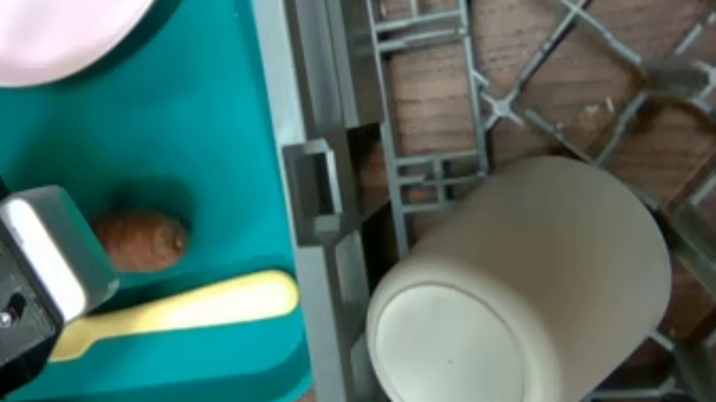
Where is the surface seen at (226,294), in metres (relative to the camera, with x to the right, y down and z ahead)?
(-0.059, 0.041, 0.304)

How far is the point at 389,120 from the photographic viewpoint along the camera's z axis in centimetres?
27.5

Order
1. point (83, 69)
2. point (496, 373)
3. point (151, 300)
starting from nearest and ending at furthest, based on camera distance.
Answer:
point (496, 373)
point (83, 69)
point (151, 300)

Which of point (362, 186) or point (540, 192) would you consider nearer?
point (540, 192)

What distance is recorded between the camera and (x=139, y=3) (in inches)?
11.34

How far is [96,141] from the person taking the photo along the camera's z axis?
0.316 metres

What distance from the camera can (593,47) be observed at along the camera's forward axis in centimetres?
26.1

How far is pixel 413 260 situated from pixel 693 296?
13.8 centimetres

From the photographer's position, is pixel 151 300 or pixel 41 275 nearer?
pixel 41 275

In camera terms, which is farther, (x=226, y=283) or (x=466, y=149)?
(x=226, y=283)

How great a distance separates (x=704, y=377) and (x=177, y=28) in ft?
0.796

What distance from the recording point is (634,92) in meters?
0.261

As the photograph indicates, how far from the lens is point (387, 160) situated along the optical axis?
27.5 cm

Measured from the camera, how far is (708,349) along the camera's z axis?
254mm

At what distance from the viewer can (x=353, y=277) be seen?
8.52 inches

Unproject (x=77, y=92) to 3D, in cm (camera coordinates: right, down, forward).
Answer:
(-13.2, -5.1, 31.4)

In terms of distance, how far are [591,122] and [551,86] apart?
0.020 metres

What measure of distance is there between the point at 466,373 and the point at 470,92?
0.126 m

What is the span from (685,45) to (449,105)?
8.6 centimetres

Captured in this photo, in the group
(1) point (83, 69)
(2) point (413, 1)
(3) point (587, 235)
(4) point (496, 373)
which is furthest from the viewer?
(1) point (83, 69)

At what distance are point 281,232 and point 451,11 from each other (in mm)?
118

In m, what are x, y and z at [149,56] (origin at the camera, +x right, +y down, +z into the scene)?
(-0.094, -0.065, 0.302)

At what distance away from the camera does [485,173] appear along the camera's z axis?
0.265 meters
